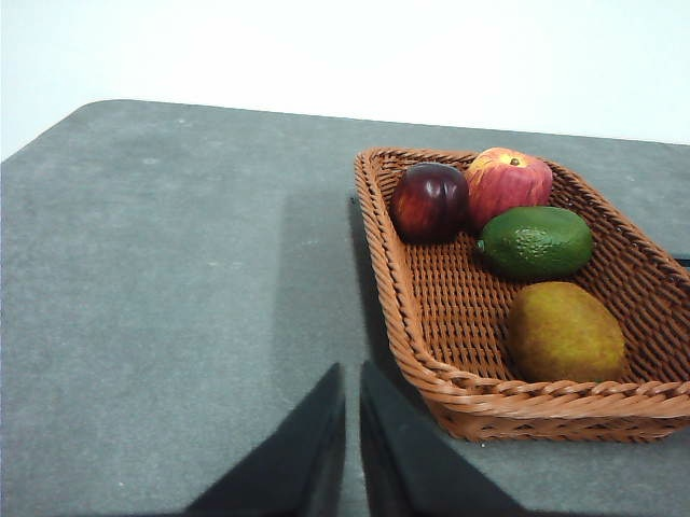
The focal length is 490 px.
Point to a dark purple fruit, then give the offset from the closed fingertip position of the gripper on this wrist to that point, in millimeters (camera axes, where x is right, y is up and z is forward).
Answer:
[428,199], offset (56, 75, 247)

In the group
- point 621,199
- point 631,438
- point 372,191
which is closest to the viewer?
point 631,438

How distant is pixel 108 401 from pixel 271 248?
6.74 inches

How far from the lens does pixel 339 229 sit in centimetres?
42.7

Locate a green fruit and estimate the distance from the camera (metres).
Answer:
[538,241], 0.339 metres

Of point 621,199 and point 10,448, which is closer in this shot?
point 10,448

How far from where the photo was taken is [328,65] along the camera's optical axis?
671 mm

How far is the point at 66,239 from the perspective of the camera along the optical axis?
0.371 m

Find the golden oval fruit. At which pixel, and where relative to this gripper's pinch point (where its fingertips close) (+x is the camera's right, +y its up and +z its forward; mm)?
[566,333], offset (109, -9, 130)

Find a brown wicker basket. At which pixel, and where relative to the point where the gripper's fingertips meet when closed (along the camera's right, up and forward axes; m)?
(431, 367), offset (0.032, -0.016, 0.084)

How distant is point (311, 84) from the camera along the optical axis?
68.3 centimetres

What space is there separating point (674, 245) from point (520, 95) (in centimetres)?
33.8

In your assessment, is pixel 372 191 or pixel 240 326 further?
pixel 372 191

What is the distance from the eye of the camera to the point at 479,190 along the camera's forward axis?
0.389 meters

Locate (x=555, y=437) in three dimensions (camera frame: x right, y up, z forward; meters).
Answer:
(0.105, -0.093, 0.256)

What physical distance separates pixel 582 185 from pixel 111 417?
377mm

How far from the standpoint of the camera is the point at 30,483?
8.28 inches

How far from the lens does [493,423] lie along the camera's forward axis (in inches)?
9.30

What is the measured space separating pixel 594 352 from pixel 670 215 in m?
0.376

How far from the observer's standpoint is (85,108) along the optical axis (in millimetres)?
627

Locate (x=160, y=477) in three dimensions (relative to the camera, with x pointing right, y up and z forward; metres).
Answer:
(-0.086, -0.098, 0.219)

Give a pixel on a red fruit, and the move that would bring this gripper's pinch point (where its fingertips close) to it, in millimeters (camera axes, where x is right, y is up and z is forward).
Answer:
[507, 182], offset (117, 89, 254)
